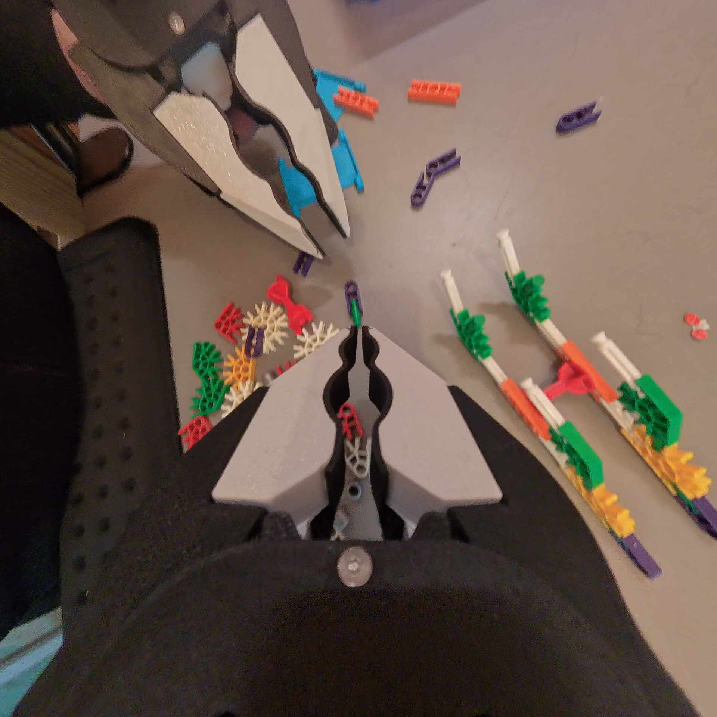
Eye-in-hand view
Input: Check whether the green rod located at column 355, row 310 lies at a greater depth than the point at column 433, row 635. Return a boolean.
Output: true
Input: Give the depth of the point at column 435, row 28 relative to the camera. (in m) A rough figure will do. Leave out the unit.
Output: 0.24
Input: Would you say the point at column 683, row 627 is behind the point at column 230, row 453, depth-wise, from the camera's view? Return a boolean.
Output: true
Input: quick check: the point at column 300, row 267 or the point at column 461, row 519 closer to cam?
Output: point at column 461, row 519
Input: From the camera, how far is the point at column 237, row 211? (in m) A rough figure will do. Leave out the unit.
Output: 0.25
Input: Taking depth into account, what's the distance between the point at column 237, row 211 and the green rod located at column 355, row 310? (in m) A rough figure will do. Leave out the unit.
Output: 0.14
